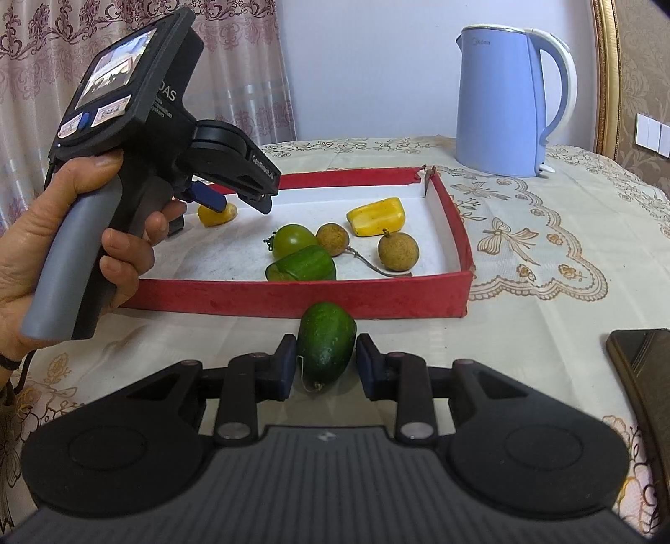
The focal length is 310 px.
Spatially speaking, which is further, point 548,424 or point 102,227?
point 102,227

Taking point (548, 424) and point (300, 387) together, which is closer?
point (548, 424)

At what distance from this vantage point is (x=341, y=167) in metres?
0.447

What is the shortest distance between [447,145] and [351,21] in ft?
2.734

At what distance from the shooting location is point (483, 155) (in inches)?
15.59

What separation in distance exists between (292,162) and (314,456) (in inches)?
19.86

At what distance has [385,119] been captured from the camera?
110.4 centimetres

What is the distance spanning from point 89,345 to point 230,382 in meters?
0.196

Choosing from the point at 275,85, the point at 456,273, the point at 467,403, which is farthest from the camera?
the point at 275,85

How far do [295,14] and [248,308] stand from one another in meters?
1.369

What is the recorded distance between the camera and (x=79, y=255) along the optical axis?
11.3 cm

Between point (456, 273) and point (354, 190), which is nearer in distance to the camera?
point (456, 273)

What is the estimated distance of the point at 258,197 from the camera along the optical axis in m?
0.234

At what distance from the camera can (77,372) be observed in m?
0.161

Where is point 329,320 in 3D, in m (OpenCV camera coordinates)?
(0.002, 0.024, 0.138)

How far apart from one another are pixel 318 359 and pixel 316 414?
32 mm

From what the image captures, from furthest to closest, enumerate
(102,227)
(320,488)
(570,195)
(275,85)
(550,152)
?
1. (275,85)
2. (550,152)
3. (570,195)
4. (102,227)
5. (320,488)

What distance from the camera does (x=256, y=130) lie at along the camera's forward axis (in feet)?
4.083

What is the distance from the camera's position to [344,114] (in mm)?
1178

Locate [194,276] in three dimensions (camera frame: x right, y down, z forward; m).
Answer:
(-0.110, 0.009, 0.247)

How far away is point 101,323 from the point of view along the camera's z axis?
20.6 centimetres

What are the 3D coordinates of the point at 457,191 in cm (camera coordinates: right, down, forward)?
(15.7, -8.8, 34.0)

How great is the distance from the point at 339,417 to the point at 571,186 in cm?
45.4
